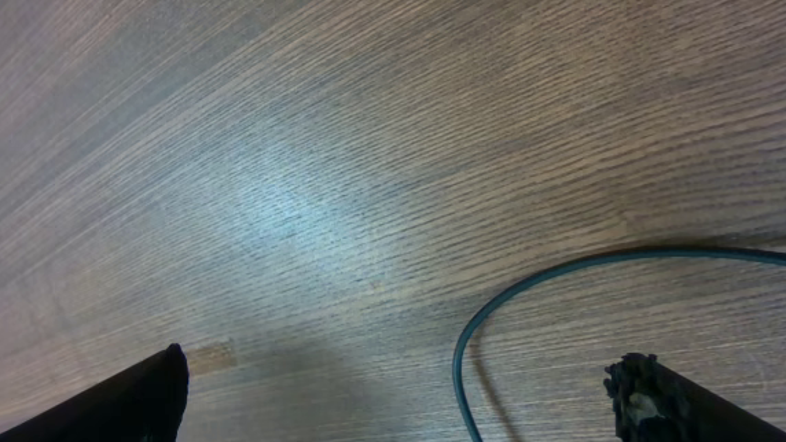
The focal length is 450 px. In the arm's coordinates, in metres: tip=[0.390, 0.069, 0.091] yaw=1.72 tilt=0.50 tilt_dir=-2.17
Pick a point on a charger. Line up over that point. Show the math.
Charger: pixel (509, 290)
Going straight down, the gripper lands at: (493, 269)
Error right in the image ≈ 0.007 m
Error up in the image ≈ -0.008 m
Image right, in the arm's axes = (cos(yaw), sin(yaw)) = (cos(1.72), sin(1.72)) = (-0.149, 0.989)
Image up, in the arm's axes = (-sin(yaw), cos(yaw)) = (-0.989, -0.149)
Move = error right * image right + error up * image up = 0.007 * (-0.149, 0.989) + (-0.008) * (-0.989, -0.149) = (0.007, 0.008) m
Target = tip + move = (0.390, 0.069) + (0.007, 0.008) = (0.397, 0.077) m
Distance to move = sqrt(0.007^2 + 0.008^2) = 0.011 m
Lined up to begin with (within 0.02 m)? 0.011 < 0.02, so yes
